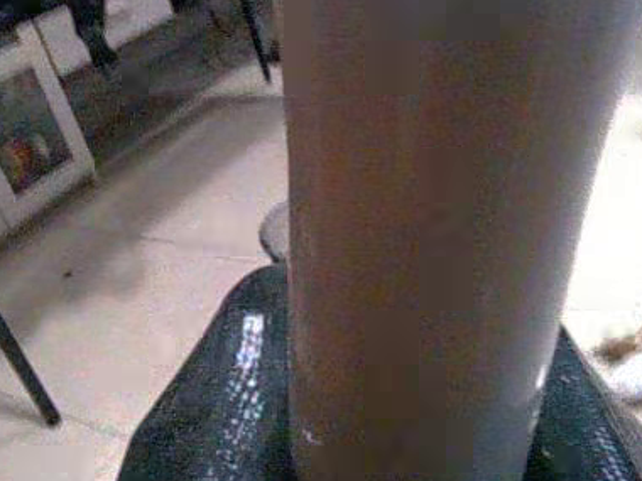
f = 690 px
The depth of the spot at <9, 338> is 1050 mm.
Relative to the camera, the spot at <583, 437> sits at a depth of 59 mm.
The camera sees the spot at <272, 392> at a depth of 62 mm.
The spot at <583, 419> appears at a camera distance of 61 mm.
Looking at the spot at <261, 331> and the spot at <49, 387>, the one further back is the spot at <49, 387>.
From the lens, the spot at <31, 382> is about 1093 mm away.
Measured in 3D, the distance from the spot at <261, 331> to the spot at <583, 437> is 31 mm.
